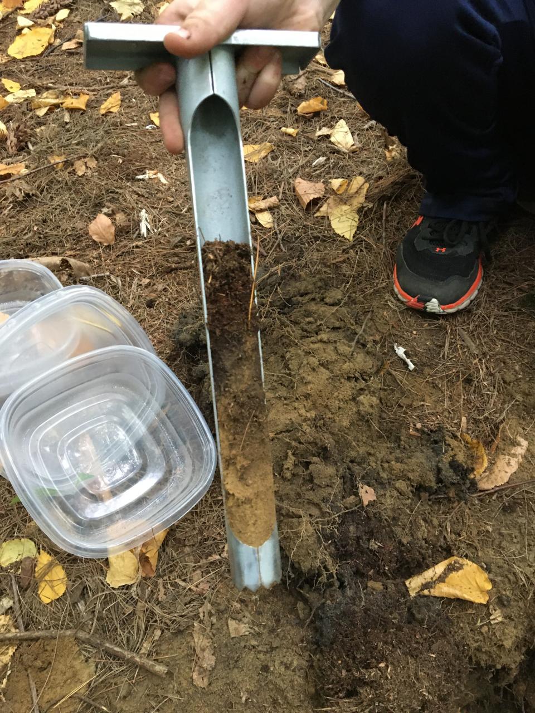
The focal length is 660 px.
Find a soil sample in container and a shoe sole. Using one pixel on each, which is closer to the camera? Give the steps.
Soil sample in container: at (239, 391), depth ~ 54.8 cm
Shoe sole: at (434, 302), depth ~ 73.7 cm
Comparison: 54.8 < 73.7
Answer: soil sample in container
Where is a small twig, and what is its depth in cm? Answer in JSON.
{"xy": [254, 282], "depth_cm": 54.6}
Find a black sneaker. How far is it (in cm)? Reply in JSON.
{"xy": [441, 264], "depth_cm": 75.3}
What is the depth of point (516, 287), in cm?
74.7
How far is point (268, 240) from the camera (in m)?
0.820
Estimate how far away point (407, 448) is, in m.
0.650
